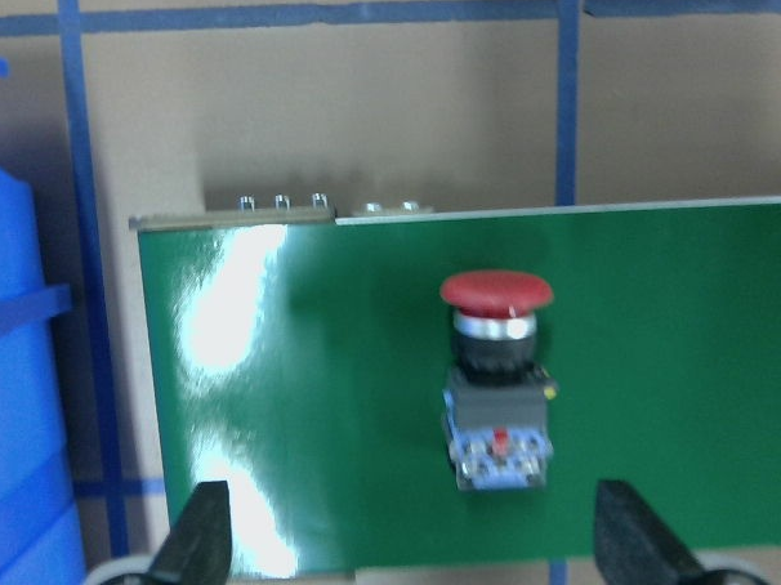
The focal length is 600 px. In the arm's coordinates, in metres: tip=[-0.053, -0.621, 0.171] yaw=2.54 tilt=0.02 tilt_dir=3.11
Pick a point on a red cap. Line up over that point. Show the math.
Red cap: at (490, 294)
Going straight down, the gripper lands at: (400, 397)
Error right in the image ~ 0.034 m
Error up in the image ~ 0.044 m
Image right, in the arm's axes = (cos(yaw), sin(yaw)) = (cos(2.54), sin(2.54)) = (-0.824, 0.566)
Image up, in the arm's axes = (-sin(yaw), cos(yaw)) = (-0.566, -0.824)
Move = error right * image right + error up * image up = 0.034 * (-0.824, 0.566) + 0.044 * (-0.566, -0.824) = (-0.053, -0.017) m
New position = tip + move = (-0.053, -0.621) + (-0.053, -0.017) = (-0.106, -0.638) m
Length of the move = sqrt((-0.053)**2 + (-0.017)**2) = 0.056 m
Lined up before moving (within 0.02 m)? 0.056 >= 0.02, so no
